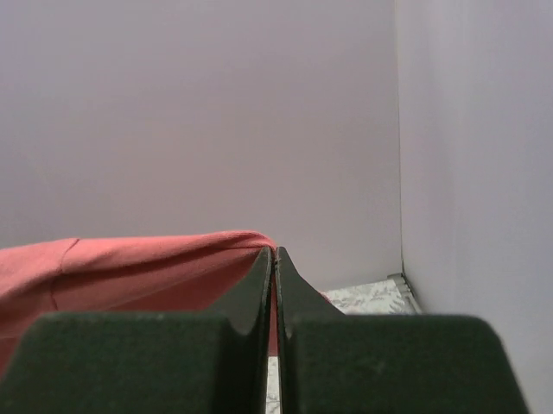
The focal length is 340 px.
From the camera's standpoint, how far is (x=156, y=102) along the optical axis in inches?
27.53

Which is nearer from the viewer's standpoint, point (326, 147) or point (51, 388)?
point (51, 388)

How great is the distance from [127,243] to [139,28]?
632 mm

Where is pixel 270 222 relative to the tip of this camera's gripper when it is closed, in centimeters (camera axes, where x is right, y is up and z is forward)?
(-1.3, -0.9, 68.7)

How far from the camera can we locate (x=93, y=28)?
25.12 inches

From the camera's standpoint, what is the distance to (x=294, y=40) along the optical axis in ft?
2.132

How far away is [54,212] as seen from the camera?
0.809m

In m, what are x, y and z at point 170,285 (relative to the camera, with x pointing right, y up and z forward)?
(-0.049, -0.034, 0.155)

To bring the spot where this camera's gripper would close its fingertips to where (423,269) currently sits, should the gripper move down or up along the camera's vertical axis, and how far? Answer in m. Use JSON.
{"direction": "down", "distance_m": 0.114}

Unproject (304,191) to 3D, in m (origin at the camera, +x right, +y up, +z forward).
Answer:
(0.065, 0.046, 0.800)

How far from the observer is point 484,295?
514 millimetres

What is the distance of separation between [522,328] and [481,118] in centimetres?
27.7

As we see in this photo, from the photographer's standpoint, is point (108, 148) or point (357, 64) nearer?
point (357, 64)

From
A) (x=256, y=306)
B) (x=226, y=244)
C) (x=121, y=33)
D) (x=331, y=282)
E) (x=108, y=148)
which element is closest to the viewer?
(x=256, y=306)

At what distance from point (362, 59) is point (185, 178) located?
0.453 meters

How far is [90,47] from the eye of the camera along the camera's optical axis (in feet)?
2.141

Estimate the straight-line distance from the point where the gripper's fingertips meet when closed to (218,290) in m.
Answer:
0.032

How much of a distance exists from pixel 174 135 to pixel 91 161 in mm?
202

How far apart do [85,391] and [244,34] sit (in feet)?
2.326

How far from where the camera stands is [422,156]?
641 millimetres

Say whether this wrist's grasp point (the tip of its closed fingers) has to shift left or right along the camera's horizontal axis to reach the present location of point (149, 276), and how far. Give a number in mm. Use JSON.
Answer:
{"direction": "left", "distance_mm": 57}

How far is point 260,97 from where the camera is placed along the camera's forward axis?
2.291ft

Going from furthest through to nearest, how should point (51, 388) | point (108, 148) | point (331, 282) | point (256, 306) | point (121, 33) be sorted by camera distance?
point (331, 282)
point (108, 148)
point (121, 33)
point (256, 306)
point (51, 388)

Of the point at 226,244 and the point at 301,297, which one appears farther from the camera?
the point at 226,244

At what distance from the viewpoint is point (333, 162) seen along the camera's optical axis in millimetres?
768

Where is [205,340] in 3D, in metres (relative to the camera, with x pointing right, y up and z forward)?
(-0.007, -0.013, 0.033)

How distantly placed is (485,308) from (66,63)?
876mm
